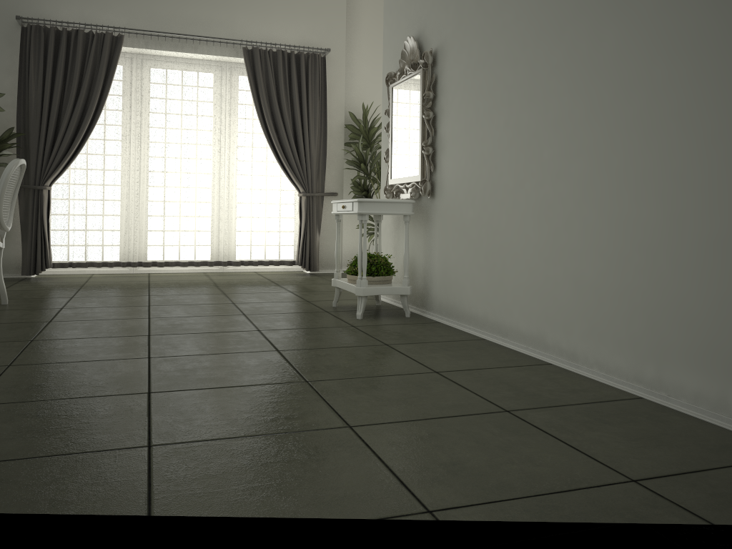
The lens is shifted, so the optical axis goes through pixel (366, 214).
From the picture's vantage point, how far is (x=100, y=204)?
265 inches

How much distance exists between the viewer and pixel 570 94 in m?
2.93

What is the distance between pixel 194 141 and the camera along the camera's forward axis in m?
7.12

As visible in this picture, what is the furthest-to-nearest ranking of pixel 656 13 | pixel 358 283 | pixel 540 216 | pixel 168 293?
pixel 168 293
pixel 358 283
pixel 540 216
pixel 656 13

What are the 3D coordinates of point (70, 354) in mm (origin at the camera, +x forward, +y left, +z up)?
(3033, 1421, -670)

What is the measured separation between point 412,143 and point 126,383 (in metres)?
2.66

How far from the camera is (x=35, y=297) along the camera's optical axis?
502 centimetres

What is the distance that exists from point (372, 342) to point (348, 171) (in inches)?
188

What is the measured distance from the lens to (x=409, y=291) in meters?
4.29

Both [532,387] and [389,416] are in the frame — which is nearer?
[389,416]

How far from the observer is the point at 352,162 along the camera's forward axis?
7348mm

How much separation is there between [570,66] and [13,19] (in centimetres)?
600

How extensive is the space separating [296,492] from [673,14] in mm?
2109

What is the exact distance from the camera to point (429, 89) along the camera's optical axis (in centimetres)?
442

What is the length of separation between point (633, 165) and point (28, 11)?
6424 millimetres

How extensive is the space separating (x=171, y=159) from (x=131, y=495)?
5885 millimetres

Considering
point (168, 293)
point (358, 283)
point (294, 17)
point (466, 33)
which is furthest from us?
point (294, 17)

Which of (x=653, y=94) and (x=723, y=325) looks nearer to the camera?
(x=723, y=325)

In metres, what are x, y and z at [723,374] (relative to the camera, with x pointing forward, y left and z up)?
(2.13, -1.21, -0.54)

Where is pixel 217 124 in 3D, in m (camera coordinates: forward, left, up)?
(7.19, 1.69, 1.03)

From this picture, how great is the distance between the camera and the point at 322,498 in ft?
4.99

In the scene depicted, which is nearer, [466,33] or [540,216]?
[540,216]

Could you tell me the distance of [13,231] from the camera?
6.55 m
